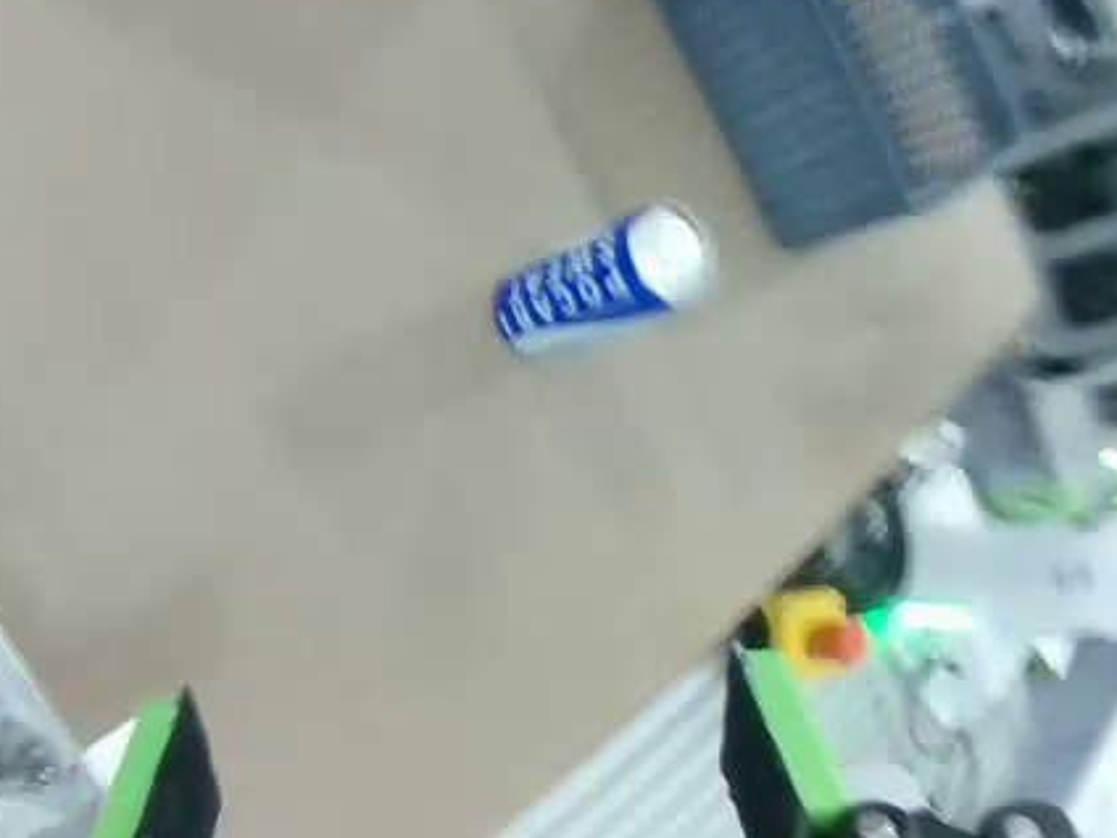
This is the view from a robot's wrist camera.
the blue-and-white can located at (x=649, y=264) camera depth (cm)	43
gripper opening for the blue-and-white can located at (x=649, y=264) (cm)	4
